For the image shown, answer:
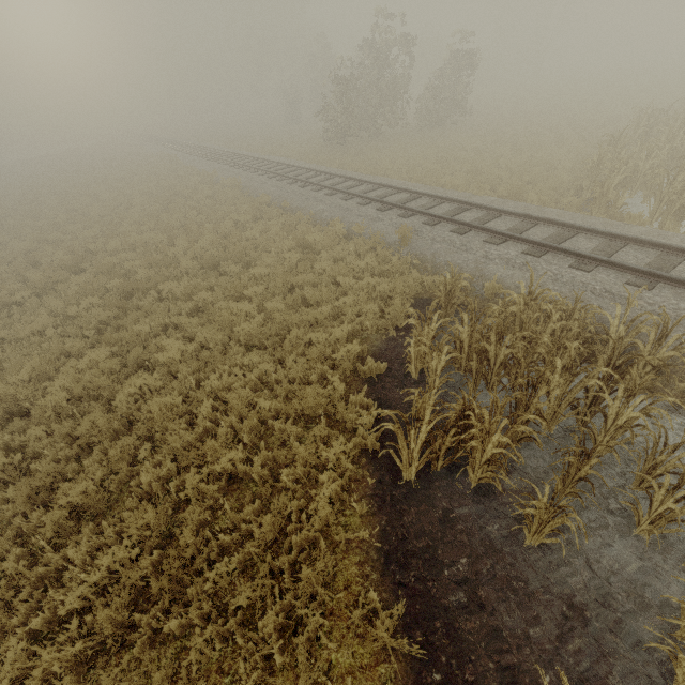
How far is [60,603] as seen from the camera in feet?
14.8

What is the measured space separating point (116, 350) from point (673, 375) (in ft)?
38.7

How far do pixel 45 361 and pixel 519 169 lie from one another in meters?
19.1

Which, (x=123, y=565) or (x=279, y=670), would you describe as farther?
(x=123, y=565)

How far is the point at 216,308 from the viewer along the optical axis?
31.6 ft

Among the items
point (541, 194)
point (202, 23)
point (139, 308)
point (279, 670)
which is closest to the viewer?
point (279, 670)

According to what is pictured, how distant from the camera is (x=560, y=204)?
1310 cm

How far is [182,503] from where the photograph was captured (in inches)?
203

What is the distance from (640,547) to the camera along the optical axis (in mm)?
4438

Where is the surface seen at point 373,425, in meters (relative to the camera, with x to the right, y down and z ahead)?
(0.57, 1.54, 6.35)

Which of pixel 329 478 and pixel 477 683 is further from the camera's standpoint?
pixel 329 478

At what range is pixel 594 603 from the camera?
13.3 feet

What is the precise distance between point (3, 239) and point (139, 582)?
21.0m

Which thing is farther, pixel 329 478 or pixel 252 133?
pixel 252 133

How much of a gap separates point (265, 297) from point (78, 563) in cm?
701

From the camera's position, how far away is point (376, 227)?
12398 millimetres

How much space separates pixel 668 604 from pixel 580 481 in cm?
144

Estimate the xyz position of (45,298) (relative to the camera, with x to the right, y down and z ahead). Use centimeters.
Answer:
(-1028, -154, 1185)

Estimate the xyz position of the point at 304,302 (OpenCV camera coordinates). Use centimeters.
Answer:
(-109, -115, 980)

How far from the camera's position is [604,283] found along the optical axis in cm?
777

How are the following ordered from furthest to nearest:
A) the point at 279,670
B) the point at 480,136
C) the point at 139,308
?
the point at 480,136
the point at 139,308
the point at 279,670
